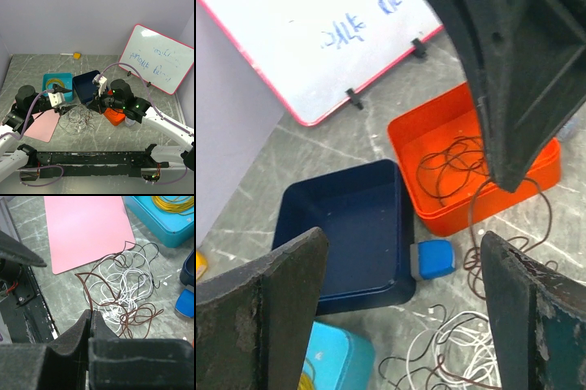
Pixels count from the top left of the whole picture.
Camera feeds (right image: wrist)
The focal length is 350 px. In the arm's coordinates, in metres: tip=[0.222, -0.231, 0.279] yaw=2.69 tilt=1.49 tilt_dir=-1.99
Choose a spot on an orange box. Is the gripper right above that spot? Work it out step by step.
Orange box: at (431, 215)
Spot straight below the gripper: (504, 354)
Gap right in the image ≈ -0.058 m
Gap up in the image ≈ 0.144 m
Image right, in the arm's axes = (cos(yaw), sin(yaw)) = (cos(2.69), sin(2.69)) = (-0.900, 0.436)
Image up, in the arm's axes = (-sin(yaw), cos(yaw)) = (-0.436, -0.900)
Move = gap right × image right + gap up × image up = -0.058 × (-0.900, 0.436) + 0.144 × (-0.436, -0.900) = (-0.011, -0.155) m
Goal = tip + move = (0.222, -0.231) + (-0.011, -0.155) = (0.211, -0.386) m
Distance to move = √((-0.011)² + (-0.155)²) = 0.155 m
Lined up (within 0.02 m)? 0.155 ≥ 0.02, so no
